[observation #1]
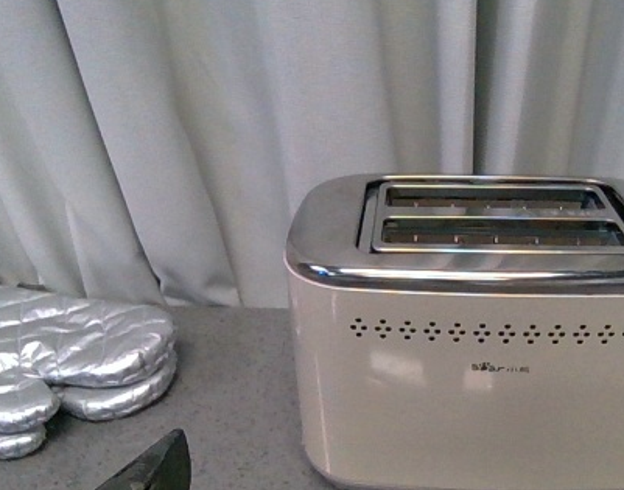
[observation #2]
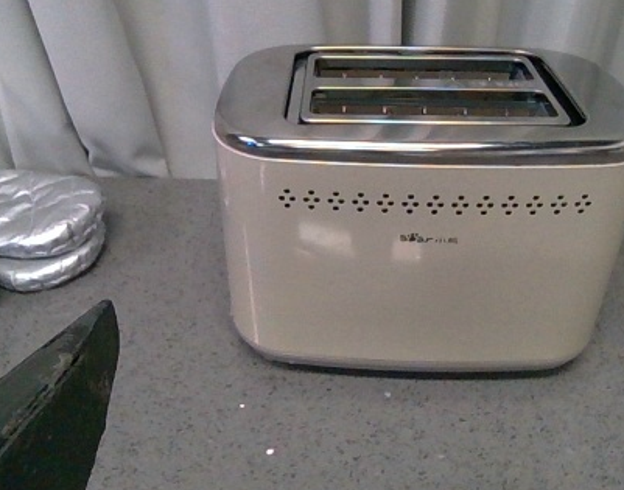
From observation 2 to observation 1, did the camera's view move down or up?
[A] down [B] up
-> B
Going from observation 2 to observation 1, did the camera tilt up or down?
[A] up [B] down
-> A
